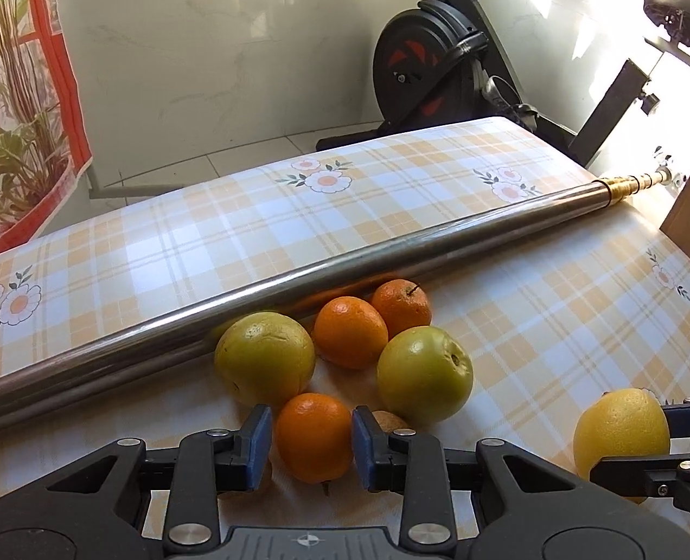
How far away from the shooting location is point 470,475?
90 millimetres

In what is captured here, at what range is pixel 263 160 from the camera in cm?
130.4

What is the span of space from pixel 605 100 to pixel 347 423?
0.866 meters

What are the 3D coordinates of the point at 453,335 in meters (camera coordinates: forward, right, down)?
(0.240, 0.066, 0.033)

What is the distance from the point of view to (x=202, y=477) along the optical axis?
0.239 feet

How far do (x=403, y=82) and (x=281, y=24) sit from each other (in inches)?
17.14

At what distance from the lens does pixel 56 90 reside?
700mm

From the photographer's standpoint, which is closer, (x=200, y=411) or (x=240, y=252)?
(x=200, y=411)

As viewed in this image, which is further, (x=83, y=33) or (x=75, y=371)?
(x=83, y=33)

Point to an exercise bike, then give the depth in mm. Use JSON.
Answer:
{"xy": [453, 61], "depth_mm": 946}

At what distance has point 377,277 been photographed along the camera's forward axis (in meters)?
0.238

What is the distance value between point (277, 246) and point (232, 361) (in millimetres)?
123

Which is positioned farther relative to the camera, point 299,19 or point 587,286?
point 299,19

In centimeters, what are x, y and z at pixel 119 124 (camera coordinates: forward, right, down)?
(103.0, -66.7, -49.1)

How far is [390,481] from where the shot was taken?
0.098m

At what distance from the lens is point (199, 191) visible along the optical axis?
12.98 inches

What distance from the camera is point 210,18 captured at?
0.981m

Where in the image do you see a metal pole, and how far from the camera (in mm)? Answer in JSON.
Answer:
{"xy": [263, 289], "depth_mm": 214}

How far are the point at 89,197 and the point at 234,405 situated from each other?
105.0 cm
